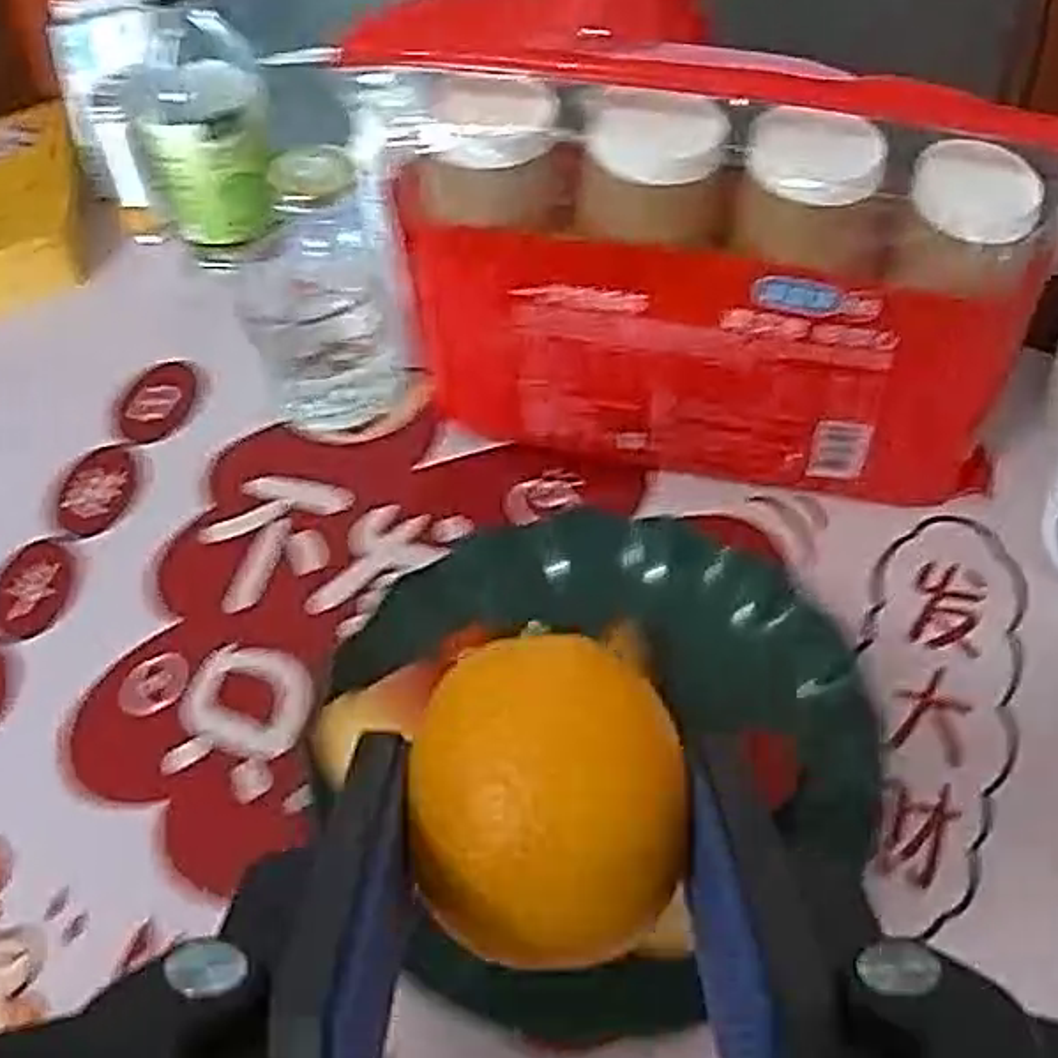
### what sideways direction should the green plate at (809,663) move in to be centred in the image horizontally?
left

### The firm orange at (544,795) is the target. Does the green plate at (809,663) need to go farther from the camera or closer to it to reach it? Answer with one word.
closer

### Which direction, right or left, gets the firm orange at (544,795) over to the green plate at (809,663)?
right

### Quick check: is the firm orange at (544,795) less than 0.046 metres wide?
yes

